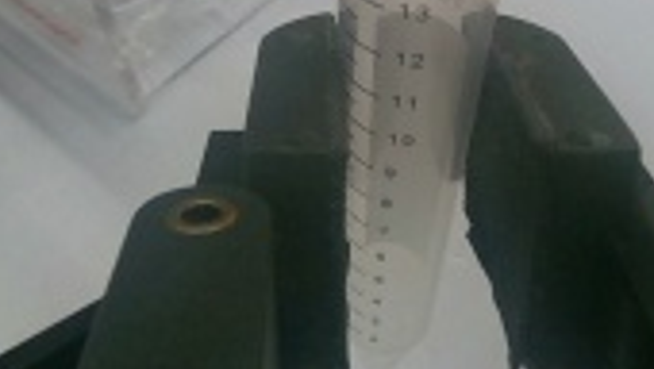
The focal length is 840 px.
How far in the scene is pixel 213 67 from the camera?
24.9 centimetres

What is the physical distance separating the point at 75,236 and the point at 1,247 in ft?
0.061

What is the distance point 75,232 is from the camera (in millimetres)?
220

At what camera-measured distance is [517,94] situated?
7.9cm

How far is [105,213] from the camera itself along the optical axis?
222 millimetres

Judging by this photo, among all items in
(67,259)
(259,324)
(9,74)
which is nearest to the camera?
(259,324)

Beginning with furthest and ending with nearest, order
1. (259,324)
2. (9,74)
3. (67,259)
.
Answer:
(9,74), (67,259), (259,324)

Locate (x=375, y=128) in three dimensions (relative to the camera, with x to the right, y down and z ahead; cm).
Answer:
(0.5, -0.6, 8.1)

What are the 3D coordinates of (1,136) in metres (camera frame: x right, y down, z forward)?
(-0.092, -0.014, 0.238)

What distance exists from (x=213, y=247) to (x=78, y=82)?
194 millimetres

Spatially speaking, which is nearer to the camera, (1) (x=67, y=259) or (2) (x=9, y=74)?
(1) (x=67, y=259)

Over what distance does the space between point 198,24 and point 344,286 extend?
174 mm

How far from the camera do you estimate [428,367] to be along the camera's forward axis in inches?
7.67

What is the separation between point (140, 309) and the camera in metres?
0.062

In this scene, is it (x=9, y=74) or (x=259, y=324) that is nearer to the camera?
(x=259, y=324)

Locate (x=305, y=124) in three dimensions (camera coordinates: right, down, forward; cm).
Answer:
(-0.2, -0.5, 7.5)

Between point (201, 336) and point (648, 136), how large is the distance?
19.4 centimetres

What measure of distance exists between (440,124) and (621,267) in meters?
0.021

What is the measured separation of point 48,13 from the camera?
0.229 meters

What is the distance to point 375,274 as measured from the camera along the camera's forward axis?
0.106 meters

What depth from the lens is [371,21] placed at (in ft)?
0.228
